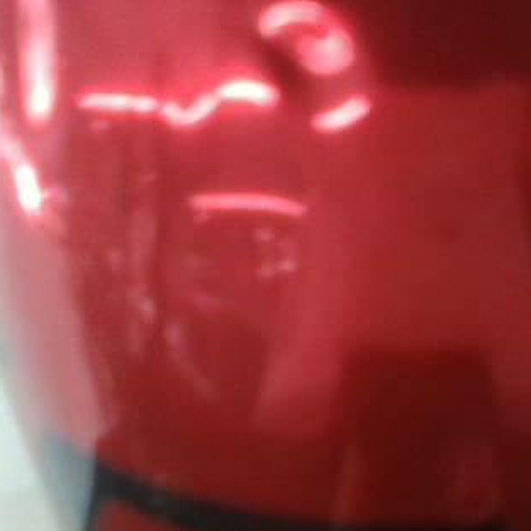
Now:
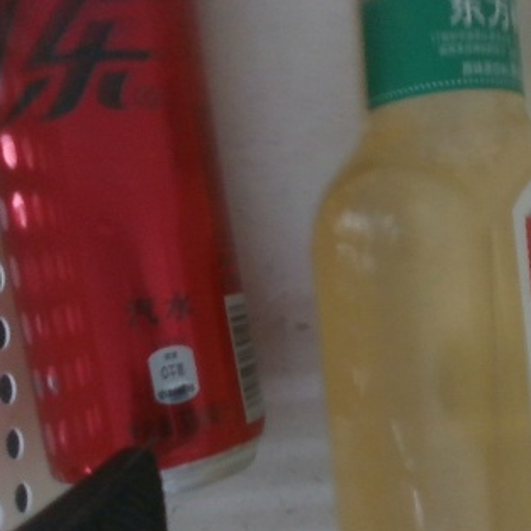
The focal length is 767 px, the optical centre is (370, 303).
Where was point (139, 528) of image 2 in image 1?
on the gripper
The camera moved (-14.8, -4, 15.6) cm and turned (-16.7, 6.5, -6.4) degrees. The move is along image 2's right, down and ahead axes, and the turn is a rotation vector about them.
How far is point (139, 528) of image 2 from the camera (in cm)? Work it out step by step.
Same point in image 1: it moves with the camera, so can't triangulate
Depth by eye ≈ 11.0 cm
